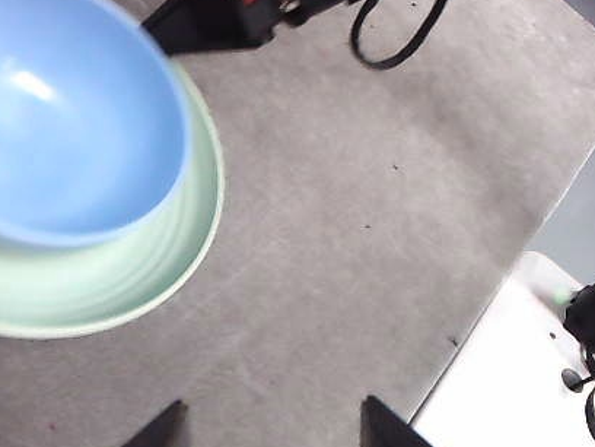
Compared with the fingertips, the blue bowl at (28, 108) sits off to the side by 13.9 cm left.
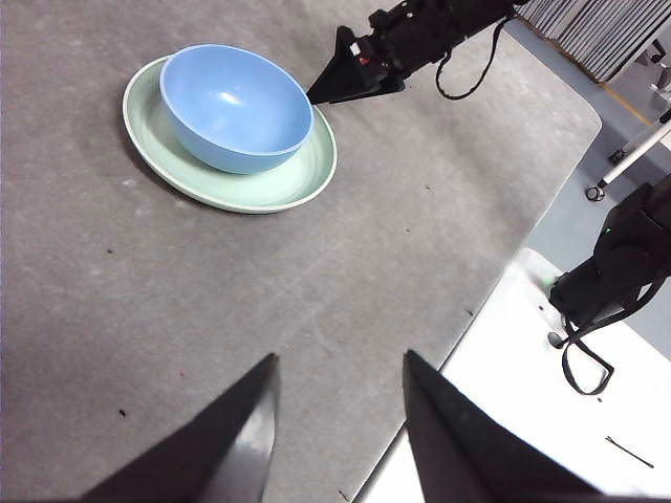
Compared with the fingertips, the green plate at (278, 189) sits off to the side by 6.4 cm left.
